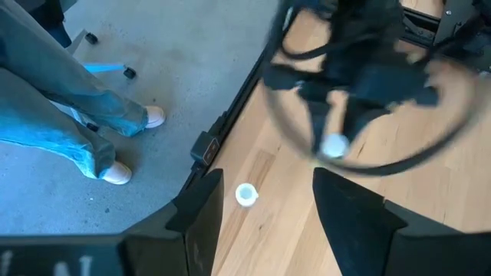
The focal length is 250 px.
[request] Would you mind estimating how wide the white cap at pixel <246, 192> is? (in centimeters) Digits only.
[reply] 3.6
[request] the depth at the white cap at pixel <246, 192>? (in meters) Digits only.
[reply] 0.377
